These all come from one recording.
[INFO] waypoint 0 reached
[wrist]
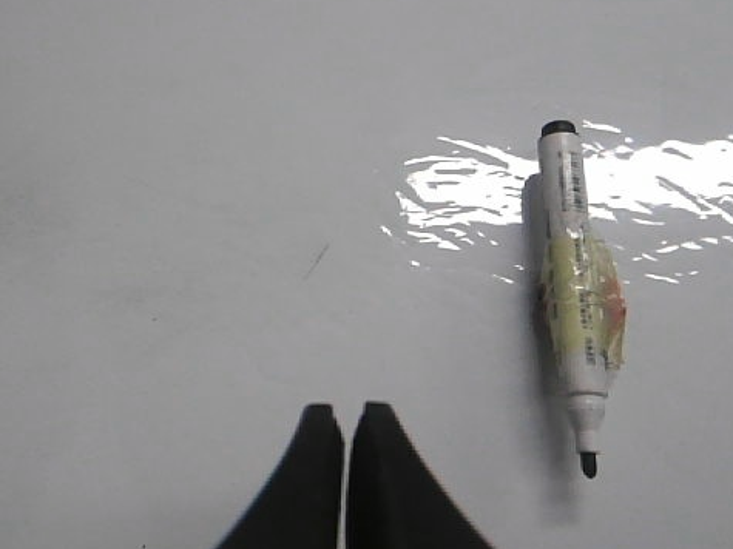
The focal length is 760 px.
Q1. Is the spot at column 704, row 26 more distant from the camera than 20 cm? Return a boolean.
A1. True

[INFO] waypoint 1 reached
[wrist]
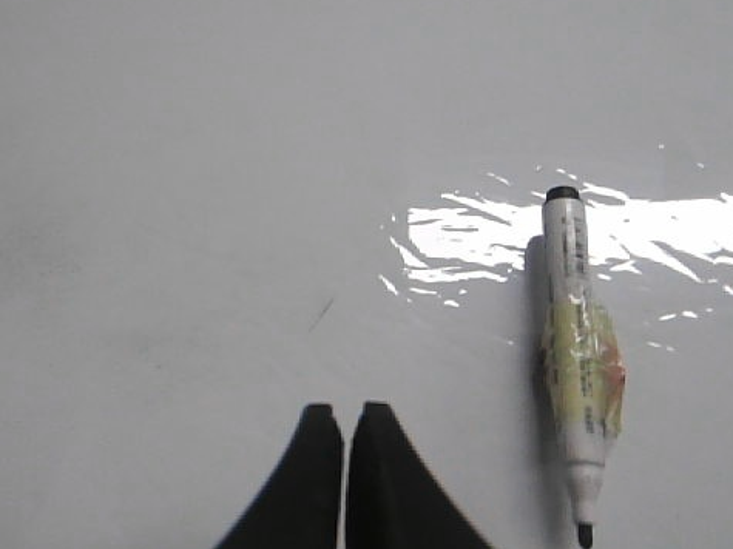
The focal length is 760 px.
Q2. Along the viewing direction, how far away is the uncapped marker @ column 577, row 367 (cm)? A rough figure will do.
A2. 27 cm.

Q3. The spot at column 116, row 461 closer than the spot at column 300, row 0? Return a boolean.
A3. True

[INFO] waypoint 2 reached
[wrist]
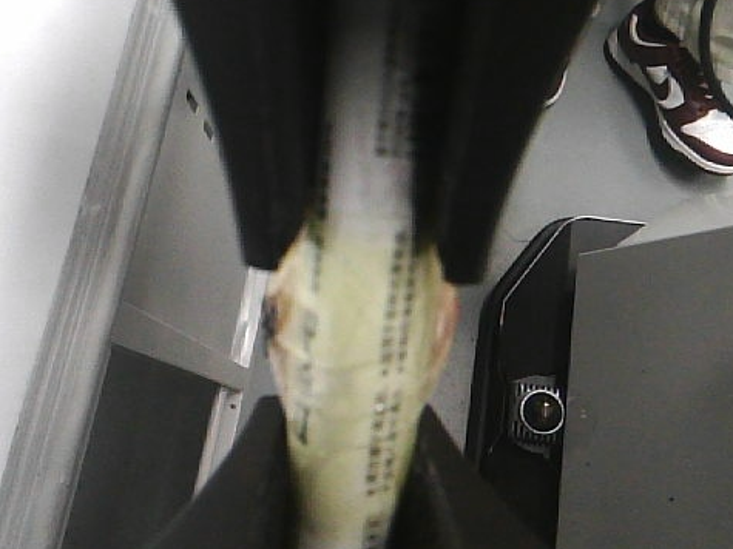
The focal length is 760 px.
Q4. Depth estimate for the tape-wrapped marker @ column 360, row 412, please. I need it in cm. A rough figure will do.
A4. 9 cm.

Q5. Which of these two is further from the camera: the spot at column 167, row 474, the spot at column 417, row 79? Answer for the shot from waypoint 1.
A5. The spot at column 417, row 79.

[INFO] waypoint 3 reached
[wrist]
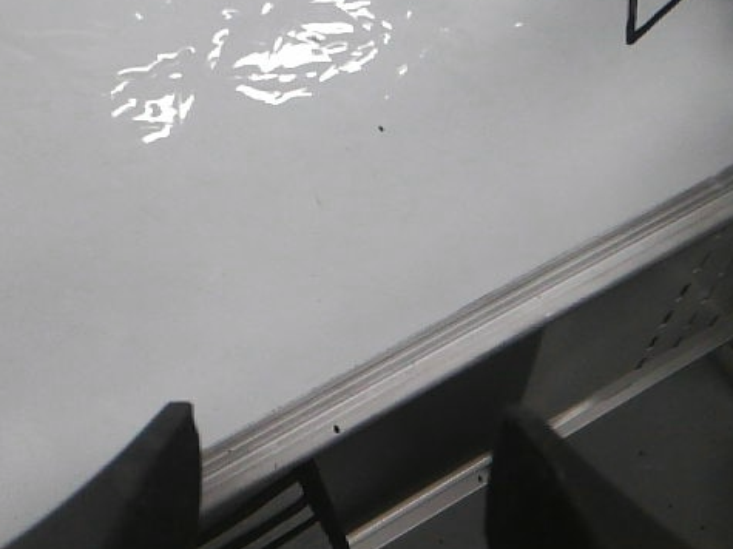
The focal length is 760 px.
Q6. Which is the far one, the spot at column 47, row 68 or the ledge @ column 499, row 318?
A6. The ledge @ column 499, row 318.

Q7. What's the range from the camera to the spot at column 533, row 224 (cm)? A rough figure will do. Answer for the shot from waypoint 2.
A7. 113 cm.

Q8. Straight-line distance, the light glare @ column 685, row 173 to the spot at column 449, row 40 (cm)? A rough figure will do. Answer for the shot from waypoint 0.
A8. 11 cm.

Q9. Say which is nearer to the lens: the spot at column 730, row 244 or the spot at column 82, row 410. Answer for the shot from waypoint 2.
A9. The spot at column 82, row 410.

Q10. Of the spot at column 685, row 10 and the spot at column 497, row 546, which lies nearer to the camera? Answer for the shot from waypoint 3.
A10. The spot at column 497, row 546.

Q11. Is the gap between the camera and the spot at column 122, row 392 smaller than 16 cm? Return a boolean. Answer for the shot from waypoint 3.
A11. False

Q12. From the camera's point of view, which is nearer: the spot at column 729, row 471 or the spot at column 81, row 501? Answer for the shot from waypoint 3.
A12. The spot at column 81, row 501.

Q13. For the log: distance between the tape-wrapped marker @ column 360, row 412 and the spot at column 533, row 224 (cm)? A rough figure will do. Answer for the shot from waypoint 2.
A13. 107 cm.

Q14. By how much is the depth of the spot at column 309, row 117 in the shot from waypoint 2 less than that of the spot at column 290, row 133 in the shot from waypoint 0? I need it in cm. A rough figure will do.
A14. 25 cm.

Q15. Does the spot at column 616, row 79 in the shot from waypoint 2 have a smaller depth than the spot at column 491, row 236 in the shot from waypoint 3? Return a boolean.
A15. False

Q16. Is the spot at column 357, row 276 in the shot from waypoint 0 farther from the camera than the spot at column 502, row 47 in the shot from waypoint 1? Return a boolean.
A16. False

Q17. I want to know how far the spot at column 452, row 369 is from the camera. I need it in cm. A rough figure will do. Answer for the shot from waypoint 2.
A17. 106 cm.

